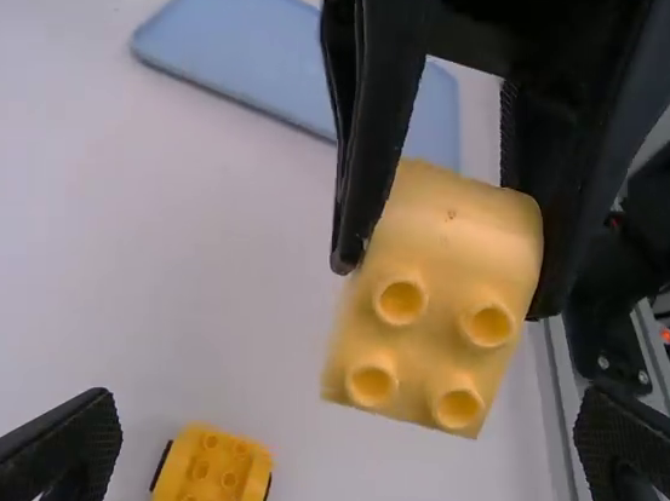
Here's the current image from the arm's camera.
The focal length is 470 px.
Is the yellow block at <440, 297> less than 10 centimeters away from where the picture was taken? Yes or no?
Yes.
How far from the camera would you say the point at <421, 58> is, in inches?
It's 2.9 inches away.
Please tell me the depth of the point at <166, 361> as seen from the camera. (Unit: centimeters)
Approximately 31.0 centimeters.
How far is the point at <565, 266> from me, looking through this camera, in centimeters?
It's about 8.2 centimeters away.
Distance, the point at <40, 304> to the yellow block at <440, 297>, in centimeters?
Somewhere around 30.3 centimeters.
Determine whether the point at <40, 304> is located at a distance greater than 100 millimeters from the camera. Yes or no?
Yes.
